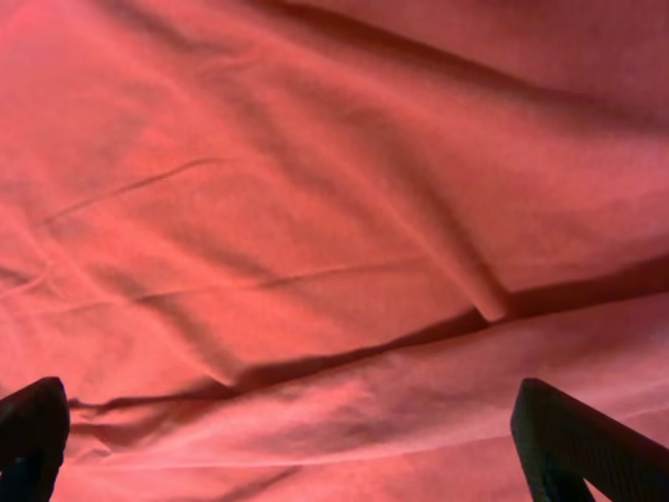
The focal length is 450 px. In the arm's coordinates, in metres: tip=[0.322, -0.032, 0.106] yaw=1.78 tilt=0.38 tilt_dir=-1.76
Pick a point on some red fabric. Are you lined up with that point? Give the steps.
Red fabric: pixel (294, 216)
Spot straight below the gripper: (381, 256)
Gap right in the picture ~ -0.041 m
Gap up in the picture ~ 0.015 m
Picture right, in the arm's axes = (cos(yaw), sin(yaw)) = (cos(1.78), sin(1.78)) = (-0.208, 0.978)
Picture up, in the arm's axes = (-sin(yaw), cos(yaw)) = (-0.978, -0.208)
Move = gap right * picture right + gap up * picture up = -0.041 * (-0.208, 0.978) + 0.015 * (-0.978, -0.208) = (-0.006, -0.043) m
Goal = tip + move = (0.322, -0.032) + (-0.006, -0.043) = (0.316, -0.075) m
Distance to move = sqrt((-0.006)**2 + (-0.043)**2) = 0.043 m
Lined up (within 0.02 m)? 0.043 >= 0.02, so no
